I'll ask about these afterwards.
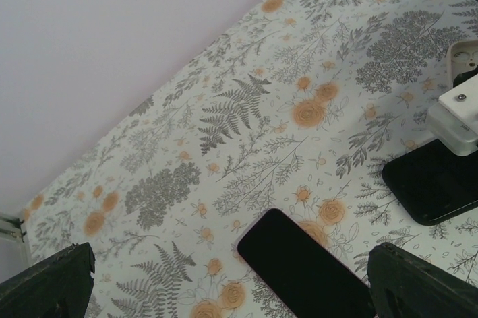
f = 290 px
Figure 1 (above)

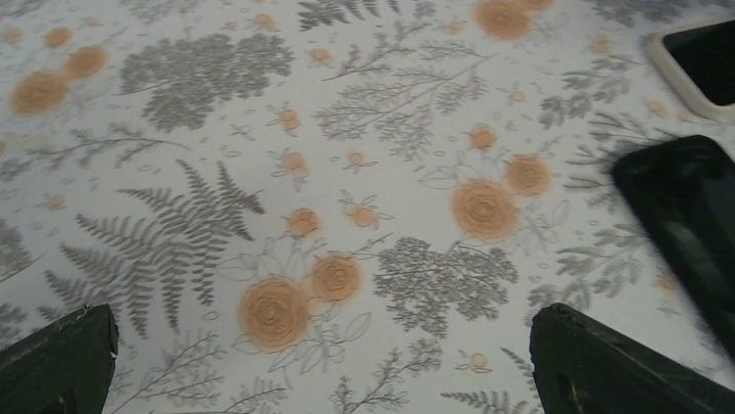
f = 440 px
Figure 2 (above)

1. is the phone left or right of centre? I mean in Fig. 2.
Right
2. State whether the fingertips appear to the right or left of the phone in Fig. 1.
Left
